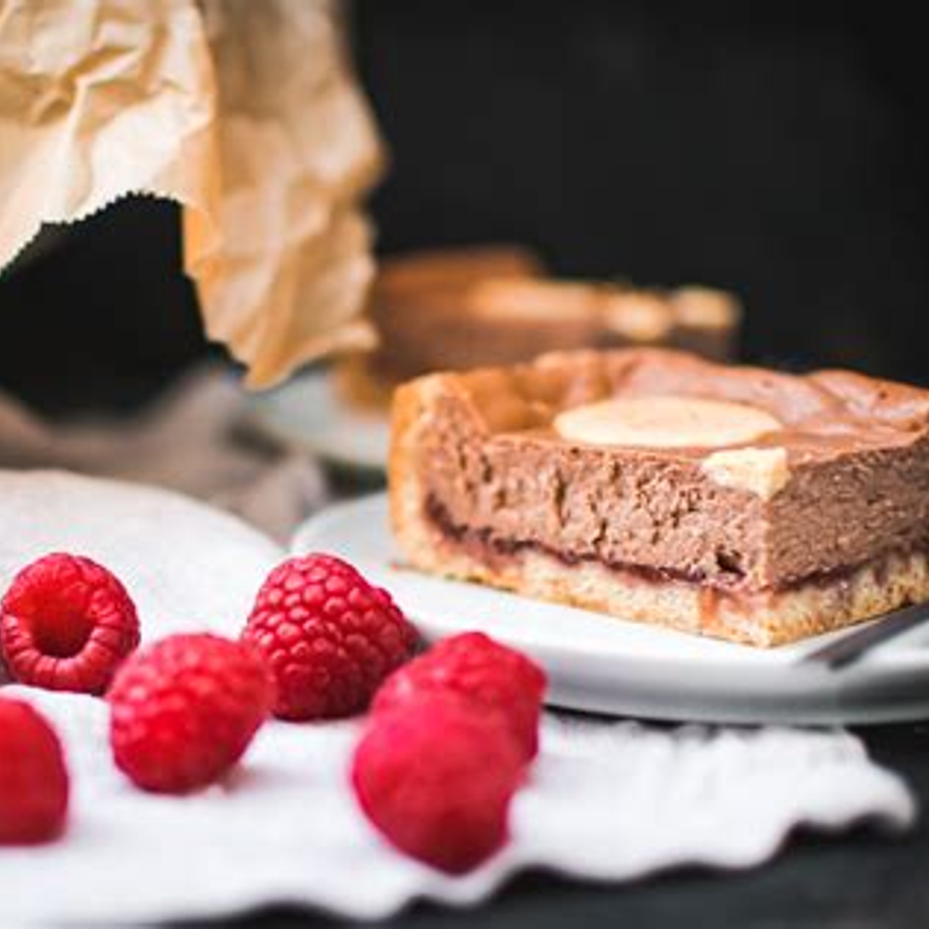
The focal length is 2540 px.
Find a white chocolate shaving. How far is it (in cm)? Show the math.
Pixel: (665, 421)
Endpoints: (557, 421), (780, 424)
Span in the image = sqrt((780 - 557)^2 + (424 - 421)^2) = 223 px
True span: about 3.2 cm
Depth = focal length * true span / span in the image = 2540 * 3.2 / 223 = 36.4 cm
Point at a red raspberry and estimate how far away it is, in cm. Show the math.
Pixel: (324, 636)
Endpoints: (295, 560), (354, 712)
Span in the image = sqrt((354 - 295)^2 + (712 - 560)^2) = 163 px
True span: about 2.1 cm
Depth = focal length * true span / span in the image = 2540 * 2.1 / 163 = 32.7 cm
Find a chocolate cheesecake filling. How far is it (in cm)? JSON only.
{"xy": [671, 495], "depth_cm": 35.1}
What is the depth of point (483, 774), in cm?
28.1
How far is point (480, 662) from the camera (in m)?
0.304
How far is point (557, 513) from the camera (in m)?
0.365
